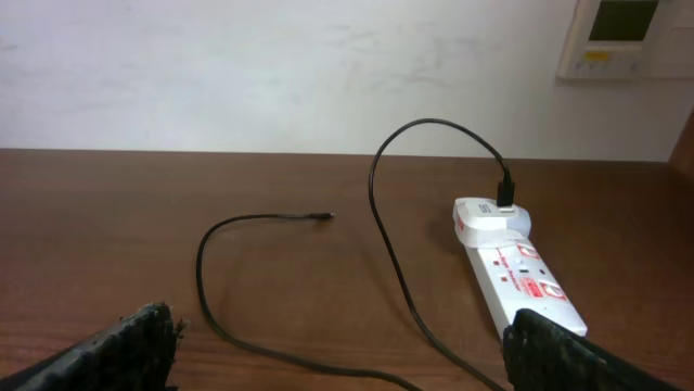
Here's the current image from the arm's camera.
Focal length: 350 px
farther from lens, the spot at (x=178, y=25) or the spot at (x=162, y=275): spot at (x=178, y=25)
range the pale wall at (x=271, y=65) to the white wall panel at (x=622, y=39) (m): 0.535
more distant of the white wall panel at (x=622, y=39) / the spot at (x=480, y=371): white wall panel at (x=622, y=39)
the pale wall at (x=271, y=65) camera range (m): 0.560
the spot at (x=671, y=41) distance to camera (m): 0.524
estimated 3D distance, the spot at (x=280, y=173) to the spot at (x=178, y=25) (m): 0.271
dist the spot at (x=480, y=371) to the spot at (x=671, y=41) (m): 0.589
